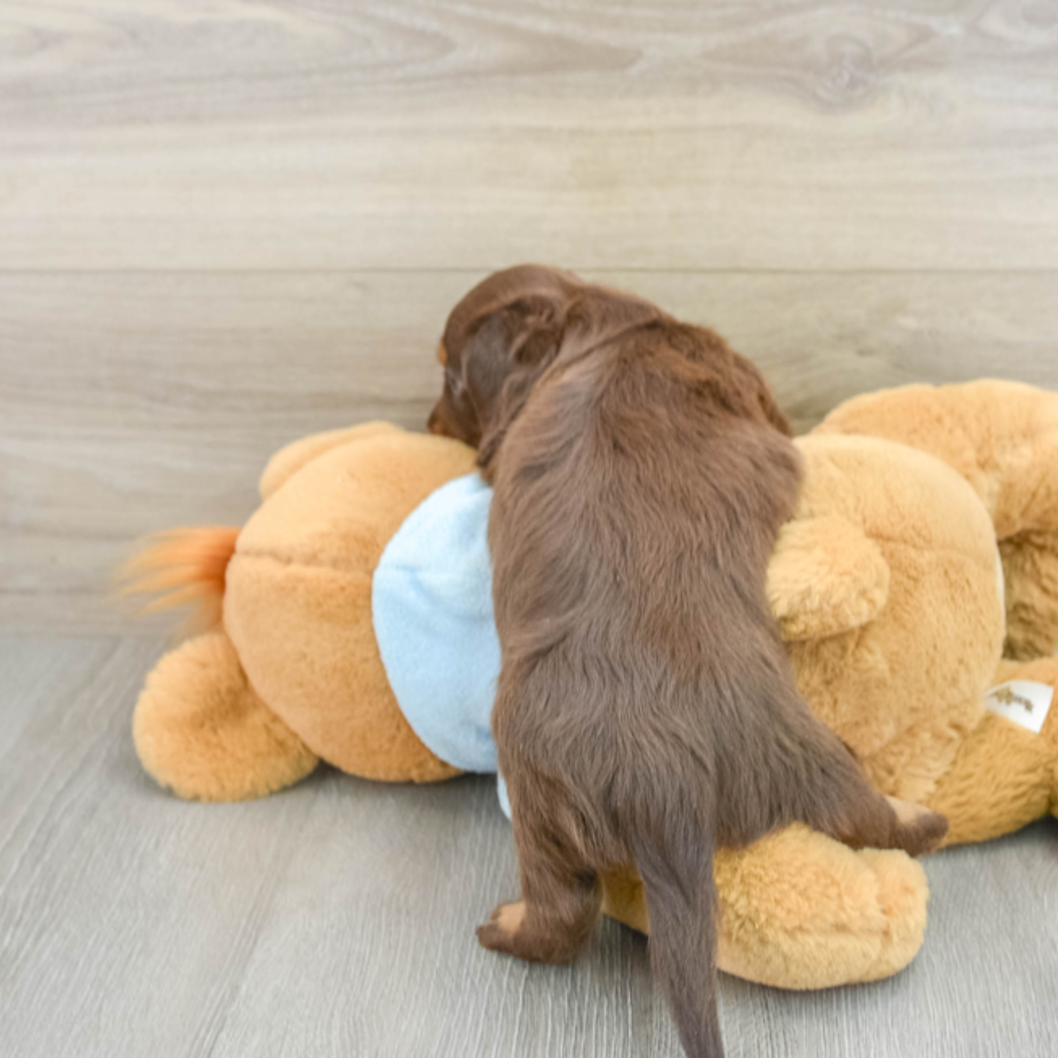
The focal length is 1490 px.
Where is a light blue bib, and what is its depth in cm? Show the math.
Position in the image: (441, 626)
Edge pixels: (435, 490), (506, 814)
Size in pixels = sqrt((506 - 435)**2 + (814 - 490)**2) = 332 px
Physical size ~ 13.9 cm
Depth = focal length * physical size / size in pixels = 1490 * 13.9 / 332 = 62.4 cm
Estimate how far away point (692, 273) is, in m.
0.719
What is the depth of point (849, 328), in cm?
72.8
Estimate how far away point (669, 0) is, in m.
0.672
